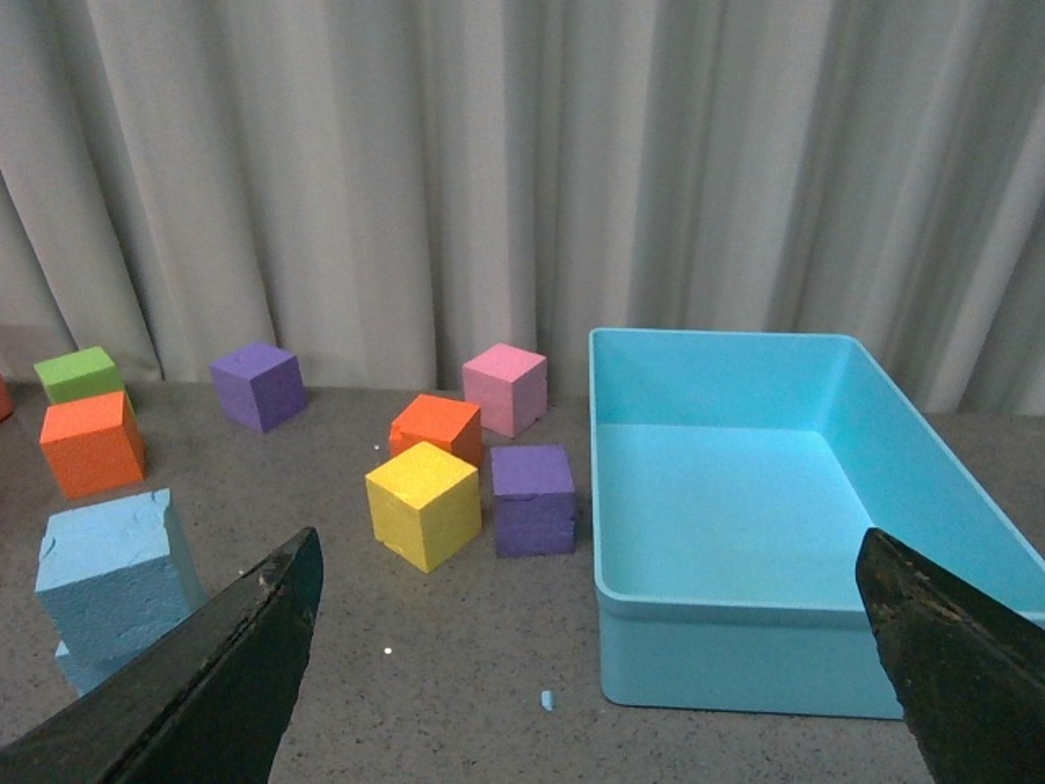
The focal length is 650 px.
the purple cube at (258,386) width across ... 8.7 centimeters
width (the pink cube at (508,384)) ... 8.1 centimeters
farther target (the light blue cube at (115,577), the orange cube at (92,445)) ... The orange cube
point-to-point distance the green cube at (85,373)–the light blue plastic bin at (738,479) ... 62.7 centimeters
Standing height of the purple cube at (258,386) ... 6.2 centimeters
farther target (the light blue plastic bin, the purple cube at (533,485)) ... The light blue plastic bin
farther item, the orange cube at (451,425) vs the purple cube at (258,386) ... The purple cube
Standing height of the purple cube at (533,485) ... 6.4 centimeters
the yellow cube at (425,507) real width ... 9.5 centimeters
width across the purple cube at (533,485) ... 5.8 centimeters
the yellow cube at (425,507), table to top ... 6.6 centimeters
